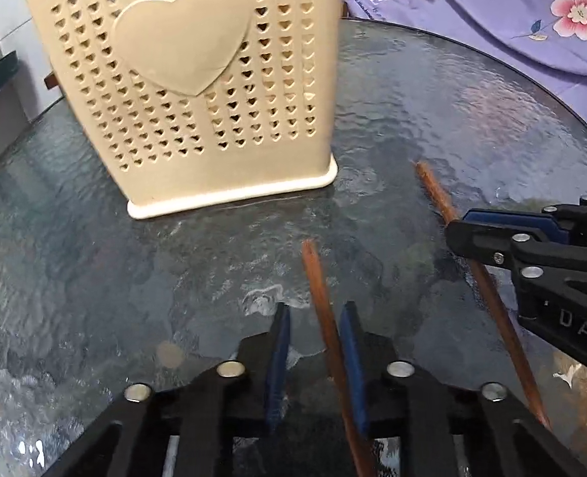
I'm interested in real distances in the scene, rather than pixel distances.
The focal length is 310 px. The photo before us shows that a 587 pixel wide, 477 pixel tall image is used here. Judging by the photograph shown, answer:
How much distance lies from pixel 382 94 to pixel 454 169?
11.2cm

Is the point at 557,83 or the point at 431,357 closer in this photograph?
the point at 431,357

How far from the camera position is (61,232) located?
0.179 meters

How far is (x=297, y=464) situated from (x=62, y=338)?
136 millimetres

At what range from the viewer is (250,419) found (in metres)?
0.065

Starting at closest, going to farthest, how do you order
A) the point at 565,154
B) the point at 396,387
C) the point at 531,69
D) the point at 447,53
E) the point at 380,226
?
the point at 396,387
the point at 380,226
the point at 565,154
the point at 447,53
the point at 531,69

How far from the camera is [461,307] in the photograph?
127 millimetres

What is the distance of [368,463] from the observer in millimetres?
90

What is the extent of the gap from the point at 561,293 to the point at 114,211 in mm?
232

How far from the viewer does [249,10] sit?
0.094 metres

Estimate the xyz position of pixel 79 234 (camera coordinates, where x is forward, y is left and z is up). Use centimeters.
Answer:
(17.5, 14.6, 0.1)

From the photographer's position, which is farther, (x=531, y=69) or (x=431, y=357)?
(x=531, y=69)

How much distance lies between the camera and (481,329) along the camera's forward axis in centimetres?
11.8

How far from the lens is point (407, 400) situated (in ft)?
0.211

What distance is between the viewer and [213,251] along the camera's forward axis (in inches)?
6.23

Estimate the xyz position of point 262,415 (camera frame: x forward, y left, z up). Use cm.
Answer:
(6.6, 0.8, -4.2)

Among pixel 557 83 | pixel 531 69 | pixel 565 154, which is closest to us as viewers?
pixel 565 154

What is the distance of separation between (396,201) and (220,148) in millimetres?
100

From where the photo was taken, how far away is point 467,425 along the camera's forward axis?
6.0 cm

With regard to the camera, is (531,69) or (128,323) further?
(531,69)

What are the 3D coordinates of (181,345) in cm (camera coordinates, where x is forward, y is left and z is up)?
(12.8, 5.1, -4.8)

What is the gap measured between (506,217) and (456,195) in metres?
0.053

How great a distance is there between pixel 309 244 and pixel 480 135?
0.573 ft
